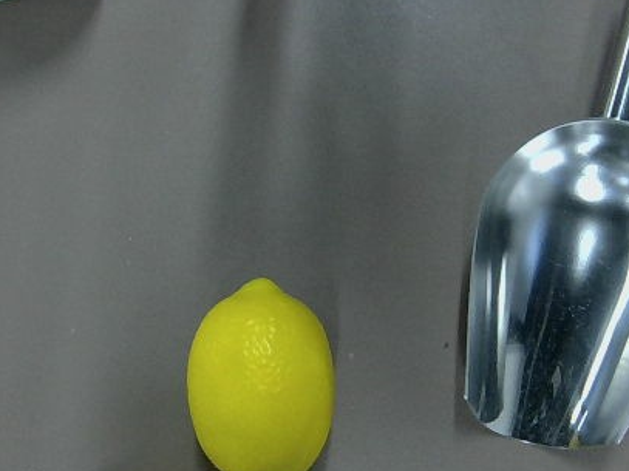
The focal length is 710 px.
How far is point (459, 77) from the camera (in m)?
0.362
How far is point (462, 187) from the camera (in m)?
0.354
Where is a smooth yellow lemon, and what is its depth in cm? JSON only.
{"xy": [261, 382], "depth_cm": 28.6}
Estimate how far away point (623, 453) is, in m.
0.329
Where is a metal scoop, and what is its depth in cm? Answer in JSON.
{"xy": [595, 230], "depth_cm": 31.7}
